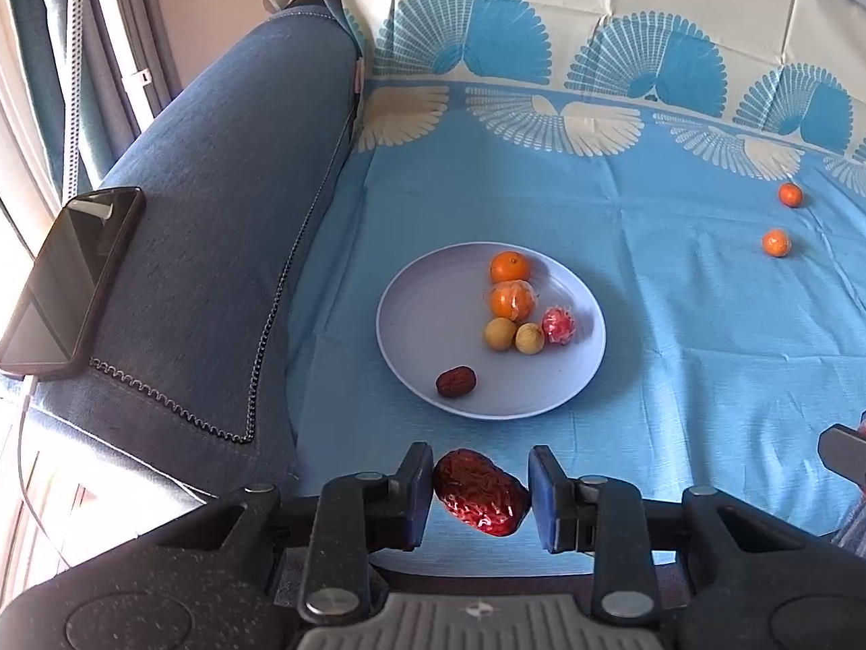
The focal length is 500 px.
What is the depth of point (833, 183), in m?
0.680
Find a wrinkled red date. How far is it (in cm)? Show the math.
Pixel: (480, 491)
Opposite edges: (437, 463), (521, 523)
Apparent span = sqrt((521 - 437)^2 + (523 - 463)^2) = 103 px
True span: about 2.9 cm
Depth = focal length * true span / apparent span = 500 * 2.9 / 103 = 14.1 cm
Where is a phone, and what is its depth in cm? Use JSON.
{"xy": [71, 282], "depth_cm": 24.7}
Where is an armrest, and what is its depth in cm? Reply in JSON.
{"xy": [229, 222], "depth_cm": 35.4}
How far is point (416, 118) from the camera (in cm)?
69.3
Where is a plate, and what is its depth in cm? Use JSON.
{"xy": [418, 316], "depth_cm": 45.4}
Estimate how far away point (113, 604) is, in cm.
4.8
